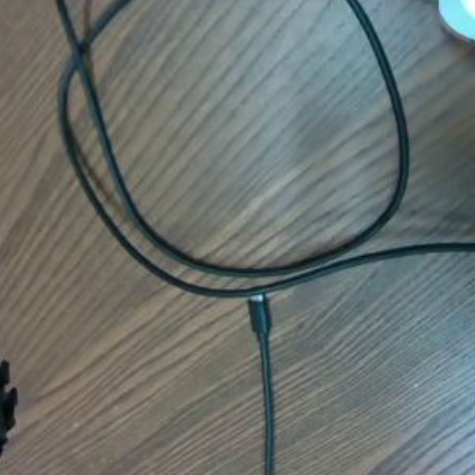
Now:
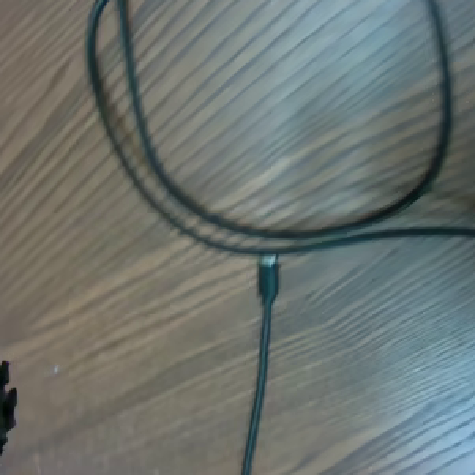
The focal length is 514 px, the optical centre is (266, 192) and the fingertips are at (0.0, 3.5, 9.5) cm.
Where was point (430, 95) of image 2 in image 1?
[384, 120]
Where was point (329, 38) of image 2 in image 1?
[281, 79]
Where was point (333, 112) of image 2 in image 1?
[296, 149]
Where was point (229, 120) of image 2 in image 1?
[200, 169]
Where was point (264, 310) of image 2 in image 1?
[261, 346]
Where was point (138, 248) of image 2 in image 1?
[134, 301]
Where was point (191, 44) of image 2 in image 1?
[155, 103]
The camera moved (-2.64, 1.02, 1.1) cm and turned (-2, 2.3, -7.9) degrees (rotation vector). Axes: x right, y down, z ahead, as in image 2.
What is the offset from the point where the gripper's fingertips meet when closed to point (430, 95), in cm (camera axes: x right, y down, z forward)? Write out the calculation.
Match in image 1: (384, 120)
Lens distortion: small
Corrected for the turn = (384, 120) rotated by (2, -2.3, 7.9) degrees = (373, 118)
Parallax in x = 373 − 430 = -57 px
Pixels from centre = 373 − 266 = 107 px
Depth = (focal length × move right − pixels from centre × move ahead) / parallax = (514 × (-2.64) − 107 × 1.1) / (-57) = (-1356.96 − 117.7) / (-57) = -1474.66 / (-57) = 25.9 cm
Right of the camera = (x − centre x) × depth / focal length = (430 − 266) × 25.9 / 514 = 8.3 cm
Down from the camera = (y − centre y) × depth / focal length = (95 − 192) × 25.9 / 514 = -4.9 cm
From the fingertips = (right, down, depth) − fingertips = (8.3, -4.9, 25.9) − (0.0, 3.5, 9.5) = (8.3, -8.4, 16.4) cm
Would the fingertips close on that exact spot? no
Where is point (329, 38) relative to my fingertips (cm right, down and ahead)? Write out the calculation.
Match in image 1: (281, 79)
Lens distortion: small
Corrected for the turn = (281, 79) rotated by (2, -2.3, 7.9) degrees = (277, 62)
Parallax in x = 277 − 329 = -52 px
Pixels from centre = 277 − 266 = 11 px
Depth = (focal length × move right − pixels from centre × move ahead) / parallax = (514 × (-2.64) − 11 × 1.1) / (-52) = (-1356.96 − 12.1) / (-52) = -1369.06 / (-52) = 26.3 cm
Right of the camera = (x − centre x) × depth / focal length = (329 − 266) × 26.3 / 514 = 3.2 cm
Down from the camera = (y − centre y) × depth / focal length = (38 − 192) × 26.3 / 514 = -7.9 cm
From the fingertips = (right, down, depth) − fingertips = (3.2, -7.9, 26.3) − (0.0, 3.5, 9.5) = (3.2, -11.4, 16.8) cm
Would the fingertips close on that exact spot? no
